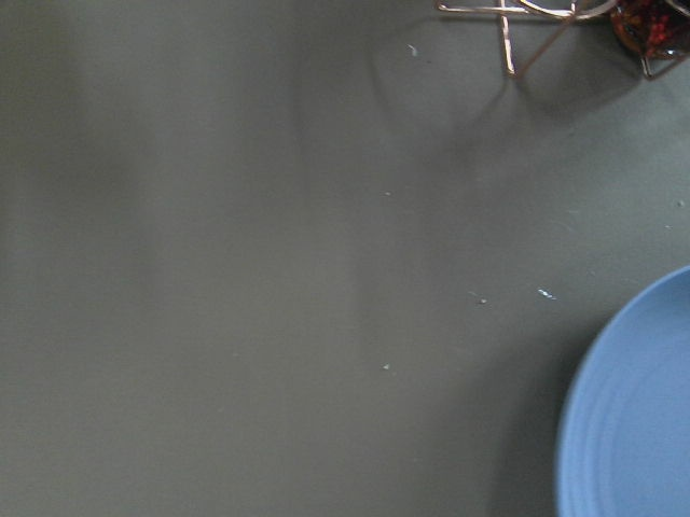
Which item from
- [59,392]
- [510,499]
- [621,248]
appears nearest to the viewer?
[59,392]

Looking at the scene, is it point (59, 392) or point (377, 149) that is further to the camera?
point (377, 149)

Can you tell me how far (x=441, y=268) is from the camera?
226mm

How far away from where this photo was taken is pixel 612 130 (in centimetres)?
25.5

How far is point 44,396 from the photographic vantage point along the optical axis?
0.621 feet

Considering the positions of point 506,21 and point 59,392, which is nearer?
point 59,392

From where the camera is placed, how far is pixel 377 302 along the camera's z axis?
8.60 inches

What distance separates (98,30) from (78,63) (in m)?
0.017

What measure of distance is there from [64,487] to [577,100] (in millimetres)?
285

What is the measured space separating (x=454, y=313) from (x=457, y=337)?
11 mm

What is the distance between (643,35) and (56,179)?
11.47 inches

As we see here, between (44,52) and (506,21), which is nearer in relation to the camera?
(44,52)

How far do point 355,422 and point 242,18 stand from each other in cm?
18.5

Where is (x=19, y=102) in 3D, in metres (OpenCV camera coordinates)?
(-0.133, -0.065, 0.204)

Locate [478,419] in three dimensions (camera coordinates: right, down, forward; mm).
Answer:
(58, 69, 219)

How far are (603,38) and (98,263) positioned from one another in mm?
269

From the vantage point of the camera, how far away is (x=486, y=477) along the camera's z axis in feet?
0.708

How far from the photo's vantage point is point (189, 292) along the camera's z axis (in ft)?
0.671

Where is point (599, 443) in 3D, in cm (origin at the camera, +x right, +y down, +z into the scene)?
(11.4, 8.1, 22.3)

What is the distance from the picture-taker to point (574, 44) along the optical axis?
258mm

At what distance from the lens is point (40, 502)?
18.4cm

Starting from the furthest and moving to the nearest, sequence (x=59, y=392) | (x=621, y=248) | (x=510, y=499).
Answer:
1. (x=621, y=248)
2. (x=510, y=499)
3. (x=59, y=392)

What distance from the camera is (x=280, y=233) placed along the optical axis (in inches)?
8.47
